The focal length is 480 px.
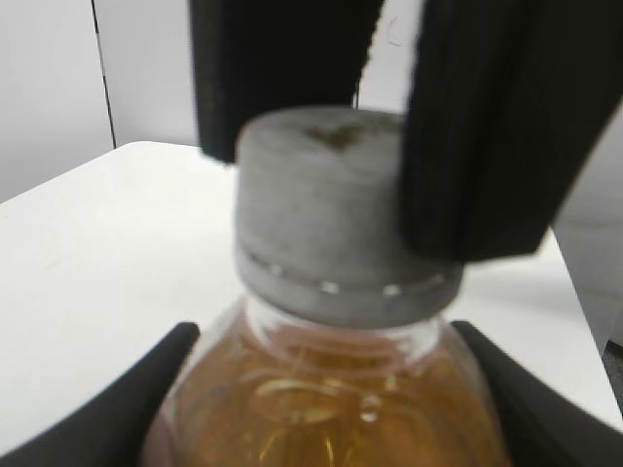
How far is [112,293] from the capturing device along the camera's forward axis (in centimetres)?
31.8

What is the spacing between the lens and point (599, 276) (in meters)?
0.519

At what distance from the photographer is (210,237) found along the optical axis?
0.383m

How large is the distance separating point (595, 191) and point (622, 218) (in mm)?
39

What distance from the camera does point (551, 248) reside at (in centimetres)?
38.7

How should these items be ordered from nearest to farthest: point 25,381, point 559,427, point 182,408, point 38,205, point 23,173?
point 559,427 < point 182,408 < point 25,381 < point 38,205 < point 23,173

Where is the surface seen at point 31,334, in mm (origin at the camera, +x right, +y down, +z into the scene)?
(-163, 68, 282)

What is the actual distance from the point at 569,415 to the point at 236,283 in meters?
0.270

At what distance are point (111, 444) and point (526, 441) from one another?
6.4 cm

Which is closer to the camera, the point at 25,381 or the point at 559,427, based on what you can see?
the point at 559,427

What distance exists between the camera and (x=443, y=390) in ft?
0.378

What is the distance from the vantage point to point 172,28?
1.695 ft

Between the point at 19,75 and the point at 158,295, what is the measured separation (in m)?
0.337

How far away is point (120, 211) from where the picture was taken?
1.370 feet

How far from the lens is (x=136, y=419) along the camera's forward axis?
8.0cm

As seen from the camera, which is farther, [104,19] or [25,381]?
[104,19]

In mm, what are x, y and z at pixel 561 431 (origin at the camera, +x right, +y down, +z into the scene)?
(38, 33, 74)
